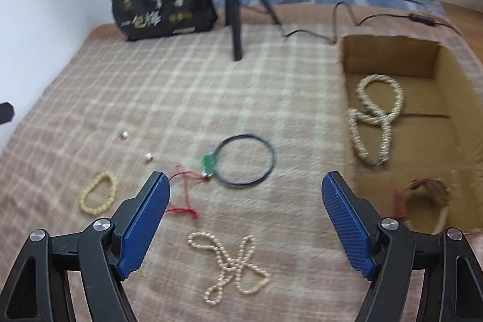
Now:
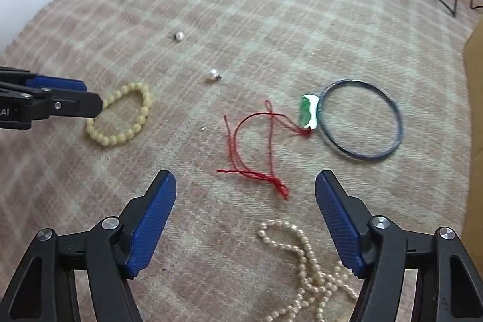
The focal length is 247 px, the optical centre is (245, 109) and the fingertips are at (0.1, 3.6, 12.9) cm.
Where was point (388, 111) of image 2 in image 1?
[263, 149]
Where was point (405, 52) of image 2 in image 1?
[279, 99]
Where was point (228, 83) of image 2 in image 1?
[158, 160]
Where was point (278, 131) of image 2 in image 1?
[189, 182]
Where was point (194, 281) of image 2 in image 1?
[161, 279]
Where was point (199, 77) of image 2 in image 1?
[141, 160]
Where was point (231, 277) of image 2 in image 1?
[180, 271]
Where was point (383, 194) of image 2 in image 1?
[262, 203]
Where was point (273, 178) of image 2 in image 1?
[190, 209]
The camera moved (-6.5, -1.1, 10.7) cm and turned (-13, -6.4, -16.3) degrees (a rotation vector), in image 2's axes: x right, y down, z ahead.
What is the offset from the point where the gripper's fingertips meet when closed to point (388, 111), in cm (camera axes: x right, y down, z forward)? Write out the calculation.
Same point in image 1: (263, 149)
Lens distortion: too large to triangulate
Depth by eye: about 16.8 cm
Right of the camera: about 11.0 cm
Down from the camera: about 0.1 cm
From the fingertips = (right, down, depth) - fingertips = (11.0, 0.1, 16.8) - (0.1, 3.6, 12.9) = (10.9, -3.5, 3.9) cm
If I closed now, would that point be between the fingertips? no
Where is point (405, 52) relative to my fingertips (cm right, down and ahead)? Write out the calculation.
Same point in image 1: (279, 99)
Lens distortion: too large to triangulate
Depth by eye: about 20.0 cm
Right of the camera: about 15.7 cm
Down from the camera: about -5.6 cm
From the fingertips = (right, down, depth) - fingertips = (15.7, -5.6, 20.0) - (0.1, 3.6, 12.9) = (15.6, -9.2, 7.1) cm
If I closed now, would that point be between the fingertips? no
